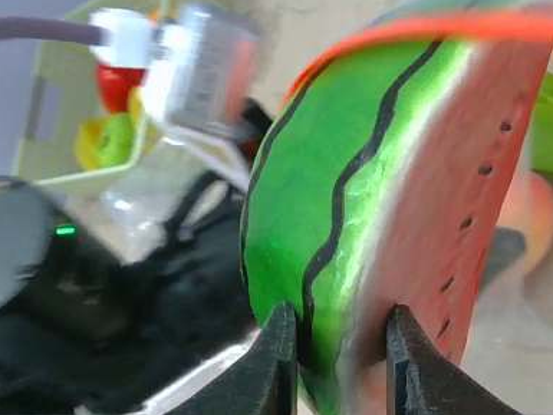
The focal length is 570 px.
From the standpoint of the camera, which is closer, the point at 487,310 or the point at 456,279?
the point at 456,279

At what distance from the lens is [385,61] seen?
0.132 meters

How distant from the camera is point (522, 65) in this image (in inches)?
5.34

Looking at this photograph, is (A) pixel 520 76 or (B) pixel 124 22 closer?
(A) pixel 520 76

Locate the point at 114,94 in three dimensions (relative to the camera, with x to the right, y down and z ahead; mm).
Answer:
(-179, -126, 673)

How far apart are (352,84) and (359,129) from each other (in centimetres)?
1.5

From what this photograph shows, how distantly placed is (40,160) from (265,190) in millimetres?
662

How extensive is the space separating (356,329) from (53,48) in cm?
74.1

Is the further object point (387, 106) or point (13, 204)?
point (13, 204)

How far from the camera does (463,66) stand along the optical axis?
4.74 inches

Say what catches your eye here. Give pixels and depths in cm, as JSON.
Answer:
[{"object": "toy watermelon slice", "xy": [411, 177], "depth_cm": 11.8}]

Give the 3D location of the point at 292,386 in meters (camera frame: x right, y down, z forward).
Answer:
(0.003, 0.034, 0.105)

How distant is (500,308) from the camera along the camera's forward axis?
324 millimetres

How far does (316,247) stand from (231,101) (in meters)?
0.099

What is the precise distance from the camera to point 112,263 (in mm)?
215

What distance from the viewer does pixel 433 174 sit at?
12.4 cm

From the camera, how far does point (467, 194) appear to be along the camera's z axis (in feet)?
0.461

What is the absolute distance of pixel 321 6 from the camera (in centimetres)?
51.5
